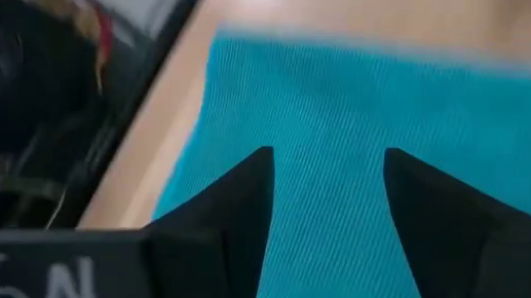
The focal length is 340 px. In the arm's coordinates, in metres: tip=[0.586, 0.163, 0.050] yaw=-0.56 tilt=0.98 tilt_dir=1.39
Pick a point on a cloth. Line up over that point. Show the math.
Cloth: at (521, 131)
Where the gripper would land: (374, 207)
Gap right in the image ~ 0.061 m
Gap up in the image ~ 0.021 m
Image right, in the arm's axes = (cos(yaw), sin(yaw)) = (cos(-0.56), sin(-0.56)) = (0.847, -0.531)
Image up, in the arm's axes = (-sin(yaw), cos(yaw)) = (0.531, 0.847)
Move = gap right * image right + gap up * image up = 0.061 * (0.847, -0.531) + 0.021 * (0.531, 0.847) = (0.063, -0.015) m
Target = tip + move = (0.586, 0.163) + (0.063, -0.015) = (0.649, 0.148) m
Distance to move = sqrt(0.063**2 + (-0.015)**2) = 0.065 m
Lined up before the move (within 0.02 m)? 0.065 >= 0.02, so no
